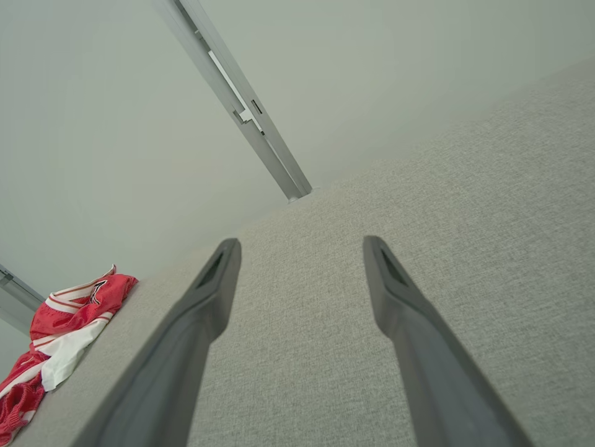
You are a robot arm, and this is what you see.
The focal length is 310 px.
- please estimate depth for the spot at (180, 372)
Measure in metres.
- 0.07 metres
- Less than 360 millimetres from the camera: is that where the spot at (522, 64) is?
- no
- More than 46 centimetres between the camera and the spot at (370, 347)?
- no
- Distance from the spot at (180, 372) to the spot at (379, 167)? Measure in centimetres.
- 40 centimetres
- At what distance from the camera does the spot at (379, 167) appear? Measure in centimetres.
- 43 centimetres
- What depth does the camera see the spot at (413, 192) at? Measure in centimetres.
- 33 centimetres
